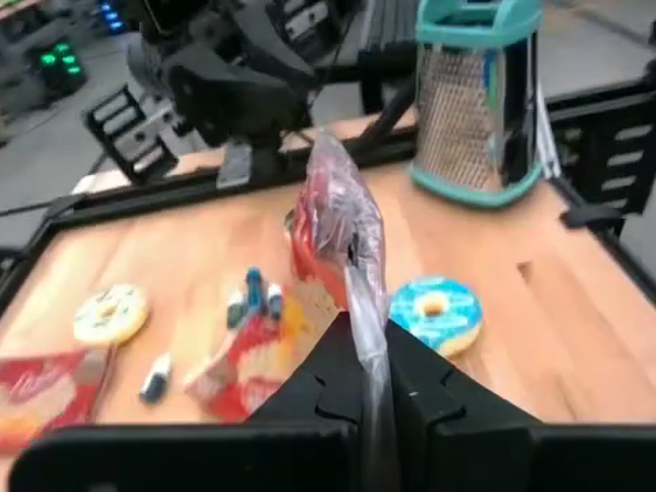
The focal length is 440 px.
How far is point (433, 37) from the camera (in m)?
0.464
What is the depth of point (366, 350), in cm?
8.5
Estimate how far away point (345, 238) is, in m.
0.107
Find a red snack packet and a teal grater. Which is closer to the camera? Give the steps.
Red snack packet: at (33, 394), depth ~ 43.9 cm
Teal grater: at (473, 164), depth ~ 51.0 cm
Comparison: 43.9 < 51.0
Closer to the camera: red snack packet
